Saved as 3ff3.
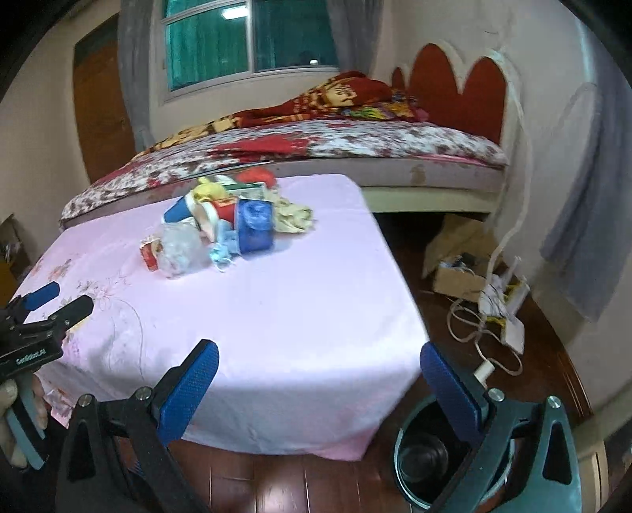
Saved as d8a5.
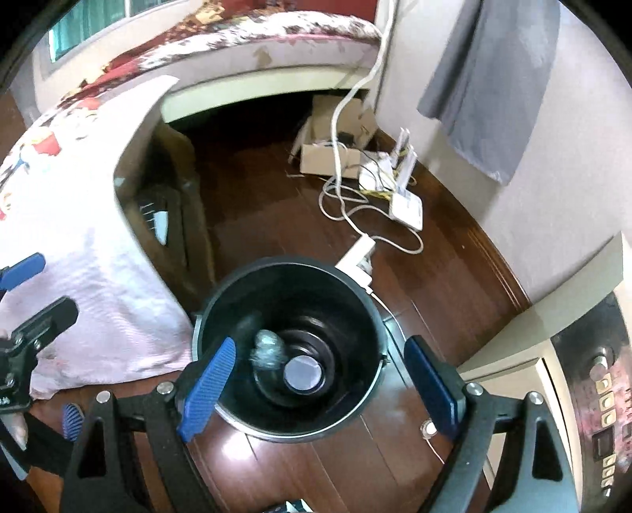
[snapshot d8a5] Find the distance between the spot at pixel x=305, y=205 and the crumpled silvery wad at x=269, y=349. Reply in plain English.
Roughly 0.453m in a straight line.

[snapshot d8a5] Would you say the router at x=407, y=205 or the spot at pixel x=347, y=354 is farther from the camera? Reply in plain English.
The farther one is the router at x=407, y=205.

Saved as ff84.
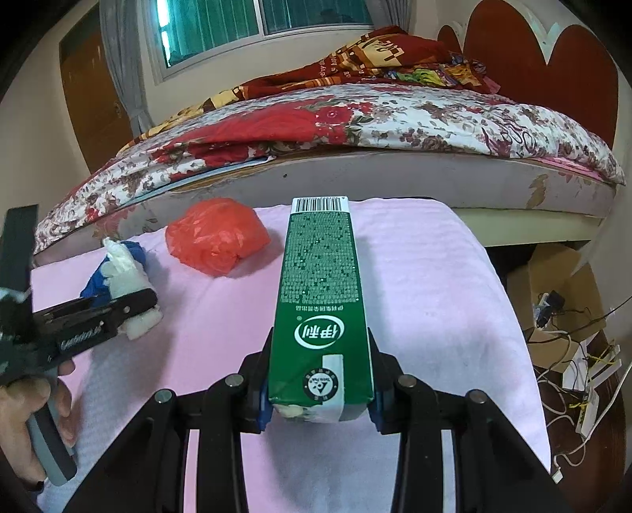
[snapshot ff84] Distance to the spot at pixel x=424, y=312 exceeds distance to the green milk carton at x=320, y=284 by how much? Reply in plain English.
About 0.039m.

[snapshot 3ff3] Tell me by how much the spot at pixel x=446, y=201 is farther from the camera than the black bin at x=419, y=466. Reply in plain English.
0.384m more distance.

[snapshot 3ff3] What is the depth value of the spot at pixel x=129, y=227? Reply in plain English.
The spot at pixel x=129, y=227 sits about 0.493m away.

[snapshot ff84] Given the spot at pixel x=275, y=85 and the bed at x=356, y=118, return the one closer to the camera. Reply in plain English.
The bed at x=356, y=118.

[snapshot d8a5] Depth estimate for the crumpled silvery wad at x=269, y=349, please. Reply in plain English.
Maybe 0.456m.

